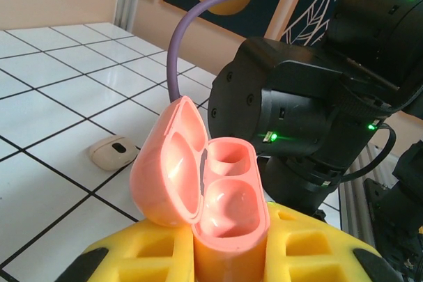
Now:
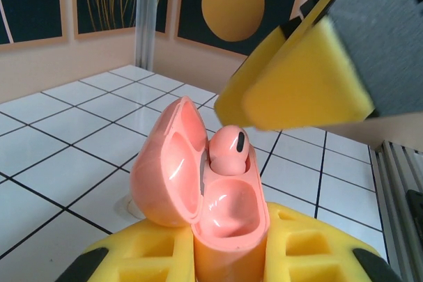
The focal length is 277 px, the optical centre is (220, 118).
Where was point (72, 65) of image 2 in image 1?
[44, 8]
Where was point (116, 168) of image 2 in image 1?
[83, 118]
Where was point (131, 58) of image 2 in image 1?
[110, 15]
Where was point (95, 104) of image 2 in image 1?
[65, 54]
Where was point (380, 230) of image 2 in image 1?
[337, 209]
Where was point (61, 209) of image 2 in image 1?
[17, 149]
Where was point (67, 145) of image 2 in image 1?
[30, 88]
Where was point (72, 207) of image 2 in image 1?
[31, 150]
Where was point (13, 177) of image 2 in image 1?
out of view
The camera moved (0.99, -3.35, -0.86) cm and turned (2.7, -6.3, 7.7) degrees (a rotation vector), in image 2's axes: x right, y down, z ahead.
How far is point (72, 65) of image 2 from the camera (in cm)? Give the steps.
In image 1: (44, 8)
Lens distortion: small
Without the rotation = (44, 8) rotated by (-2.7, 6.3, -7.7) degrees = (75, 50)
Shift in y = 50 − 65 = -15 px
Pixels from centre = 50 − 118 = -68 px
Depth = (focal length × move down − pixels from centre × move ahead) / shift = (277 × (-3.35) − (-68) × (-0.86)) / (-15) = (-927.95 − 58.48) / (-15) = -986.43 / (-15) = 65.8 cm
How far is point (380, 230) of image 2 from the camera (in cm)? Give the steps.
In image 1: (337, 209)
Lens distortion: small
Without the rotation = (337, 209) rotated by (-2.7, 6.3, -7.7) degrees = (390, 209)
Shift in y = 209 − 230 = -21 px
Pixels from centre = 209 − 118 = 91 px
Depth = (focal length × move down − pixels from centre × move ahead) / shift = (277 × (-3.35) − 91 × (-0.86)) / (-21) = (-927.95 − (-78.26)) / (-21) = -849.69 / (-21) = 40.5 cm
